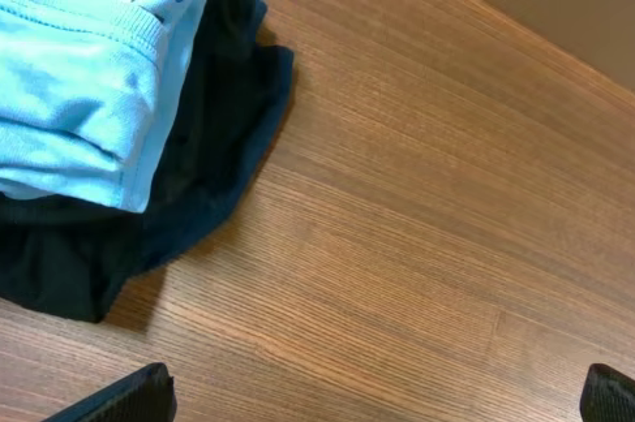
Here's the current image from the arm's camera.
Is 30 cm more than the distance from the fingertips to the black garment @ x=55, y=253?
Yes
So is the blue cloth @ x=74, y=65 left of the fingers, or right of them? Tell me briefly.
Left, judging by the image.
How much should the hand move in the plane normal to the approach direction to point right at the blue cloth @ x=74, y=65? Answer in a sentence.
Move the gripper 12.1 cm to the left and 6.0 cm up.
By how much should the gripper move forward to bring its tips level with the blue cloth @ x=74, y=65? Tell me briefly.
Looks like 10.7 cm.
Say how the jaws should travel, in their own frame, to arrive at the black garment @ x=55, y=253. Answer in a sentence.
The gripper should go 15.9 cm to the left, 2.6 cm down and 10.9 cm forward.
